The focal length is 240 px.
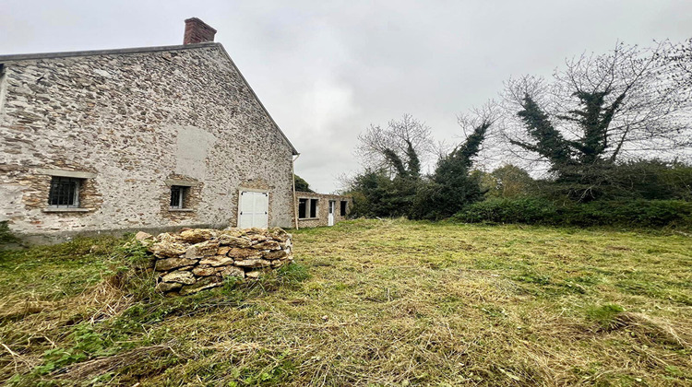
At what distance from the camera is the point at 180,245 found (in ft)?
11.7

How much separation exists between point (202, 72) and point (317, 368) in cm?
1158

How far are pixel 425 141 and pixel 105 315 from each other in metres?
21.6

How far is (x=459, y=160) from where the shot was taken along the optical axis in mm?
16812

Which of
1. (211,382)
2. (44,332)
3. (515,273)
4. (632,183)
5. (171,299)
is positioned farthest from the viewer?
(632,183)

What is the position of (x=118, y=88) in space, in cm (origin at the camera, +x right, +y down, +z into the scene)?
(-711, -327, 754)

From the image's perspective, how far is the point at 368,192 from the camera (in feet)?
63.6

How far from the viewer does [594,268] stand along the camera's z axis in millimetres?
4887

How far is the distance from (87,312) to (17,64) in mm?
7505

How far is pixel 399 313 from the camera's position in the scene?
2.93m

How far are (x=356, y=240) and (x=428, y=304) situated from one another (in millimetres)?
6032

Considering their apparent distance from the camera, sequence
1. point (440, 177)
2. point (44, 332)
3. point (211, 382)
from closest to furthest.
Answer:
point (211, 382) < point (44, 332) < point (440, 177)

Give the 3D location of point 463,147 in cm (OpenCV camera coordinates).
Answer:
(888, -345, 1822)

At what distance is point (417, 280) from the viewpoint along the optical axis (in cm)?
420

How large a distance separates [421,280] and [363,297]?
4.19ft

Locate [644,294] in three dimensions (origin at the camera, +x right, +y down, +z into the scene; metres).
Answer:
(4.33, 1.47, 3.50)

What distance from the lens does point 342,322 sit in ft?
8.86

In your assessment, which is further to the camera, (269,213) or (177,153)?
(269,213)

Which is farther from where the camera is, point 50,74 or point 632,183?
point 632,183

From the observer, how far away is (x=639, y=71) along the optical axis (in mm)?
11188

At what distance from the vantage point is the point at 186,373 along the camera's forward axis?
1.86 m

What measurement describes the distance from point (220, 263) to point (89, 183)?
647 cm

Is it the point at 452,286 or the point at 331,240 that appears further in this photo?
the point at 331,240
